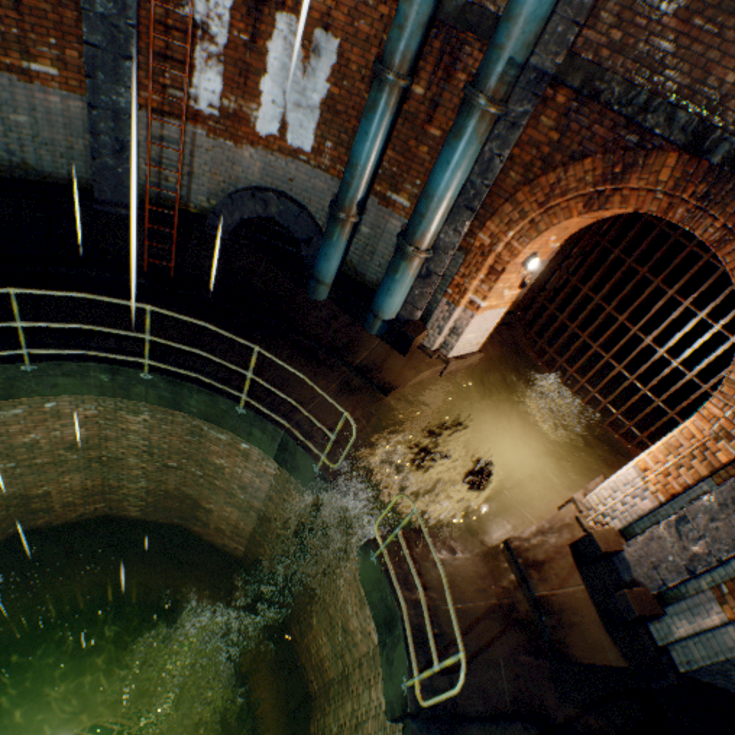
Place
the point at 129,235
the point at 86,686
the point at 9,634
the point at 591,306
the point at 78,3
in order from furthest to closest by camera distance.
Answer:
1. the point at 86,686
2. the point at 9,634
3. the point at 591,306
4. the point at 129,235
5. the point at 78,3

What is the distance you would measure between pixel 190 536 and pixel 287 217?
7293 mm

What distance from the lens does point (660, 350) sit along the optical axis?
866 centimetres

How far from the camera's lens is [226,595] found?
11482 millimetres

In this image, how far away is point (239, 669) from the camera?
12.9 m

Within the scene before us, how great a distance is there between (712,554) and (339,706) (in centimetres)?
580

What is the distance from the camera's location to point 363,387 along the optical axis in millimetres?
7896

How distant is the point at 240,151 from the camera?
7.85 metres

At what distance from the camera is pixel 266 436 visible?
6812 mm

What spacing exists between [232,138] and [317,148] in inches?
55.6

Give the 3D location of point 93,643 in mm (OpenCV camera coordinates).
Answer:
(-7918, 7956, 12426)

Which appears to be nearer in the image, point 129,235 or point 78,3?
point 78,3

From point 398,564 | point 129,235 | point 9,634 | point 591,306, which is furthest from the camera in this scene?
point 9,634

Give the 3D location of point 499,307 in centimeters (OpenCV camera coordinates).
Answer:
(230, -103, 838)

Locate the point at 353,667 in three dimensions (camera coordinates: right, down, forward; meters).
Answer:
(-0.23, 4.73, 6.97)

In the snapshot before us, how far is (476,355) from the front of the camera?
9126mm

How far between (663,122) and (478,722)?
23.4ft

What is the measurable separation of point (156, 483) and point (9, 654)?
7.78 m

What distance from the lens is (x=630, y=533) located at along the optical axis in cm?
653

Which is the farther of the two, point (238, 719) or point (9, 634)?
point (238, 719)

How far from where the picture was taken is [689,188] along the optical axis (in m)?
5.63

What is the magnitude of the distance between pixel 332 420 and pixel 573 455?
4763 mm

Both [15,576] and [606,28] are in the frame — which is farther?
[15,576]
